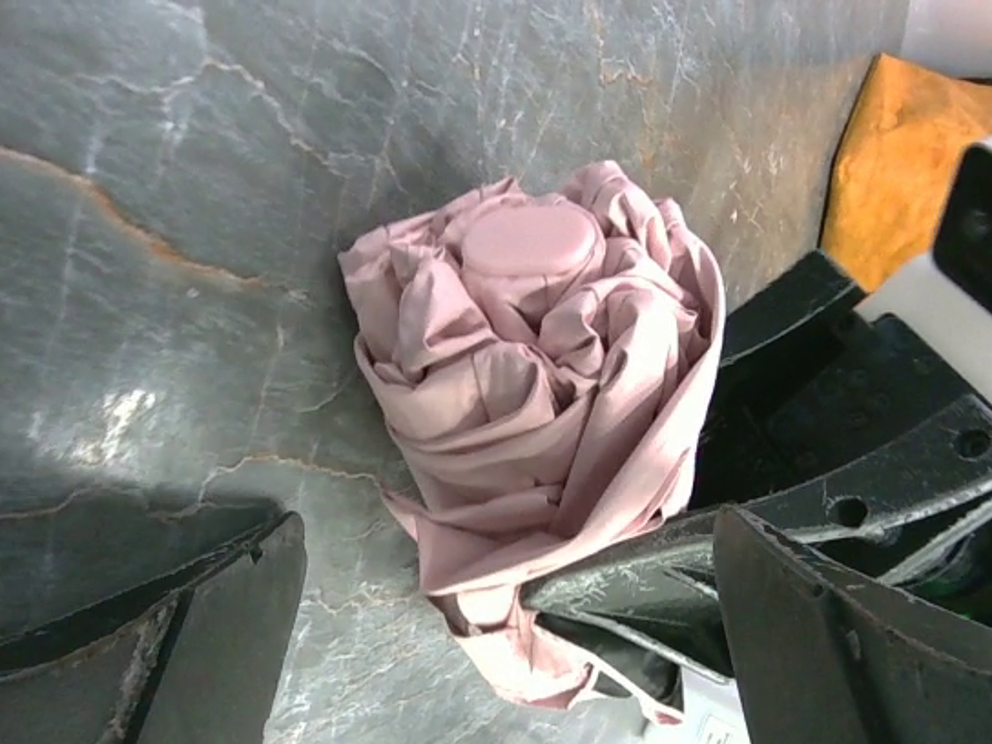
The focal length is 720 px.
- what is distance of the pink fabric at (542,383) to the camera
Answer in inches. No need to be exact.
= 5
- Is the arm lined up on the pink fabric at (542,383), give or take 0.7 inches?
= No
